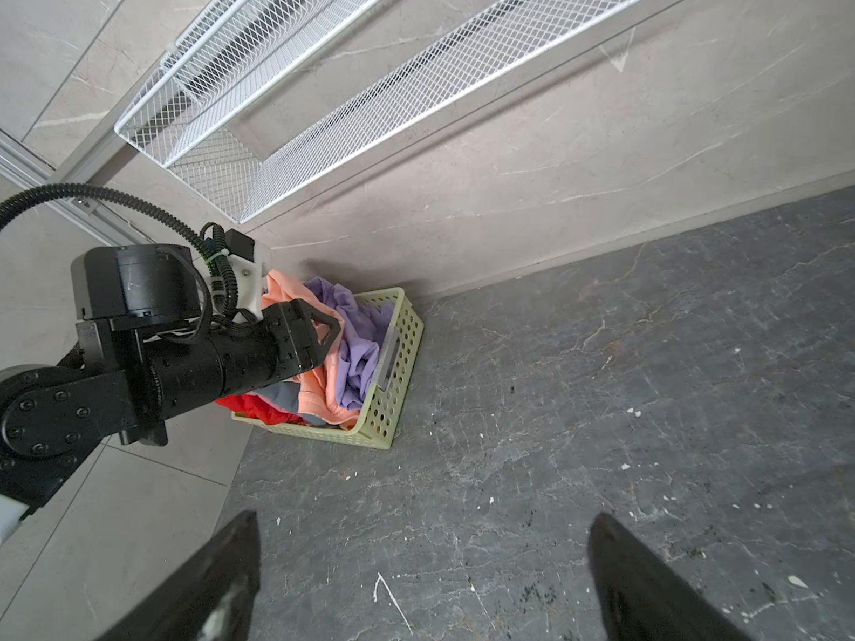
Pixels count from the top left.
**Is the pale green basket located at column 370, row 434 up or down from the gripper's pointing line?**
Move the gripper down.

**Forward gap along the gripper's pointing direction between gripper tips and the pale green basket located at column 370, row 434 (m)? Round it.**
0.29 m in the pointing direction.

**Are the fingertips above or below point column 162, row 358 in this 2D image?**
In the 2D image, the fingertips are below point column 162, row 358.

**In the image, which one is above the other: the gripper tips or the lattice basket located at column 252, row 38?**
In the image, the lattice basket located at column 252, row 38 is above the gripper tips.

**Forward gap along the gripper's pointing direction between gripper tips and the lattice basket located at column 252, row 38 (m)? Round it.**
0.35 m in the pointing direction.

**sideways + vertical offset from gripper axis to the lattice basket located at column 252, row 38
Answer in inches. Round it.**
You'd move 6 in left and 6 in up.

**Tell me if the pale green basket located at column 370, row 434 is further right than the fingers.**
no

